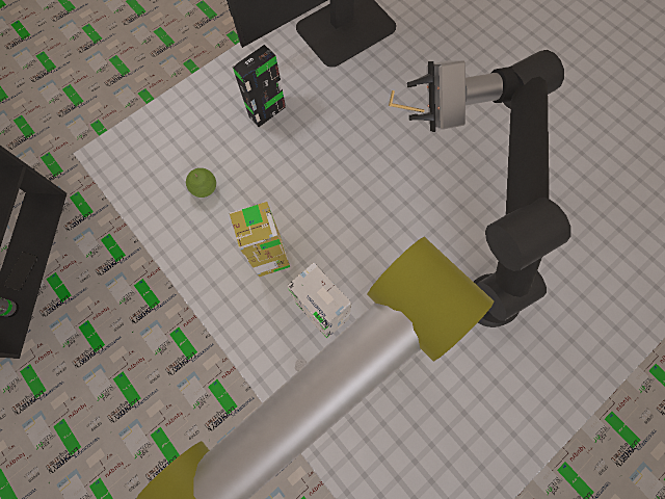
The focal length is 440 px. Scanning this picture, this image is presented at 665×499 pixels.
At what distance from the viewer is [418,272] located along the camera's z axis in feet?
1.03

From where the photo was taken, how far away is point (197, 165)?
3.329 ft

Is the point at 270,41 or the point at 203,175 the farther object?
the point at 270,41

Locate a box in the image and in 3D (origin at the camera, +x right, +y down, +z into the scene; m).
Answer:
(260,85), at (-0.154, -0.349, 0.932)

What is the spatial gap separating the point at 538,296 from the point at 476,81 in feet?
1.31

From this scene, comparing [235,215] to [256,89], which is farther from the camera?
[256,89]

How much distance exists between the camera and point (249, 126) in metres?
1.04

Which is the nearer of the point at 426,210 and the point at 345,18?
the point at 426,210

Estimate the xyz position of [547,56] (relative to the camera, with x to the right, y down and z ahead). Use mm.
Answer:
(393, -353, 802)

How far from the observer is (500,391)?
2.795ft

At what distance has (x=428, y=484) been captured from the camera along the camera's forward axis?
2.638 ft

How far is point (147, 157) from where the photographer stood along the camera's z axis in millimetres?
1024

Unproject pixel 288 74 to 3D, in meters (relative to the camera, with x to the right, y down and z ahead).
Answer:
(-0.110, -0.436, 1.089)

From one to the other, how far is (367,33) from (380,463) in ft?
3.25

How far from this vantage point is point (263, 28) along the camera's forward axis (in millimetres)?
960

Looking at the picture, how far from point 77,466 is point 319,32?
160.5cm

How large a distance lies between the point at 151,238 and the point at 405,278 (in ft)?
2.59

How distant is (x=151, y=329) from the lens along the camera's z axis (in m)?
1.65
